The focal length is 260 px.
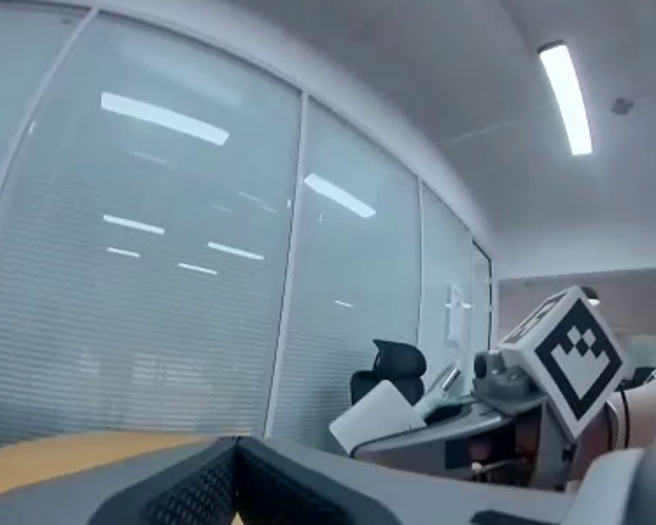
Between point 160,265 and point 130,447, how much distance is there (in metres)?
0.571

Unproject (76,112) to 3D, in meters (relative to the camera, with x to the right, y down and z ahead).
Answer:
(-0.775, -0.567, 0.583)

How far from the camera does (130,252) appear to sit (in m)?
0.659

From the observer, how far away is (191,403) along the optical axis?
0.702 m

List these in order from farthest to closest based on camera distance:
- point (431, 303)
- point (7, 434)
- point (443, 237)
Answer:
point (443, 237) → point (431, 303) → point (7, 434)

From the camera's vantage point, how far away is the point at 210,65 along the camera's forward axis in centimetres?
98.5

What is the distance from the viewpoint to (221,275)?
2.827 ft

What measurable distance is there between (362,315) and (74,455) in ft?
4.217

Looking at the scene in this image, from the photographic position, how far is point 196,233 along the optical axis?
32.50 inches

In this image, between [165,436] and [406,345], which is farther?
[406,345]

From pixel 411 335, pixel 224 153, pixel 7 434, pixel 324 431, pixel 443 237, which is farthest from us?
pixel 443 237

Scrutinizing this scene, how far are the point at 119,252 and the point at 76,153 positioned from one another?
378 mm

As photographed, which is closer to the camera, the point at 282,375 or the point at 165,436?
the point at 165,436

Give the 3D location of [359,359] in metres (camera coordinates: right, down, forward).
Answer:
(0.172, 0.470, 1.288)

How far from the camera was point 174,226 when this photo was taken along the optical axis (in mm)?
773

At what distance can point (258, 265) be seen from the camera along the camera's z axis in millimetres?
972

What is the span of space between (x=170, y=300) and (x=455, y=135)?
9.270 feet

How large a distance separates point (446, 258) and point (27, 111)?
8.489ft

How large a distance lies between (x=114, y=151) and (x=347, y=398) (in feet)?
4.620

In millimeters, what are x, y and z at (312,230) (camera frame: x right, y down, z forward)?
(-66, -143, 1189)

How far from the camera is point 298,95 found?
130.7 centimetres

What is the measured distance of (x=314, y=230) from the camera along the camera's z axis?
3.919 feet

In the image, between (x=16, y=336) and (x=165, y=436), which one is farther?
(x=165, y=436)
